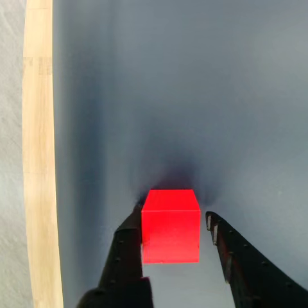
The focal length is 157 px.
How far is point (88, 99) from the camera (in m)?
0.126
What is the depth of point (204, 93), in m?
0.126
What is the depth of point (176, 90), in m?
0.125
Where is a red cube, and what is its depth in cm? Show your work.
Location: (171, 224)
Edge pixels: (141, 226), (200, 226)
Size in pixels = 200 - 141 = 59 px
Real size ≈ 3.5 cm
Distance = focal length × real size / size in pixels = 157 × 3.5 / 59 = 9.3 cm
